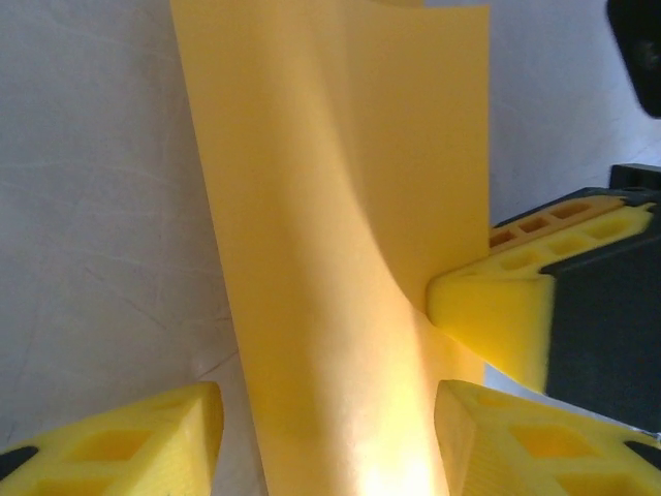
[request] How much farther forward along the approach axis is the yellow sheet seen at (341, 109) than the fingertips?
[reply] Approx. 1.5 inches
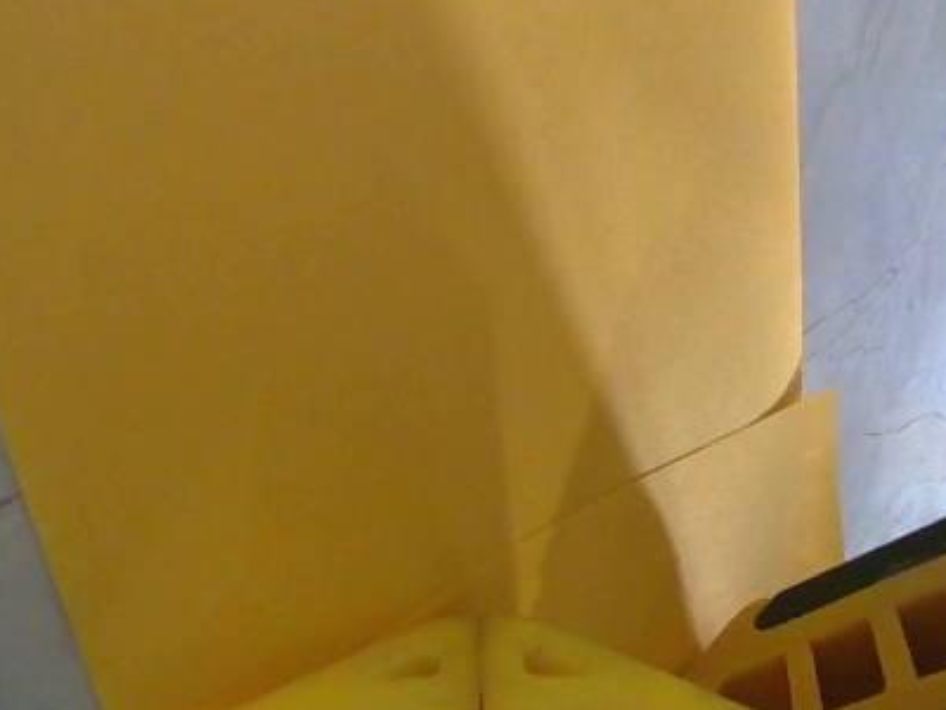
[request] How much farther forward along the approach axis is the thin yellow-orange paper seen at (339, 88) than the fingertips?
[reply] Approx. 0.3 inches
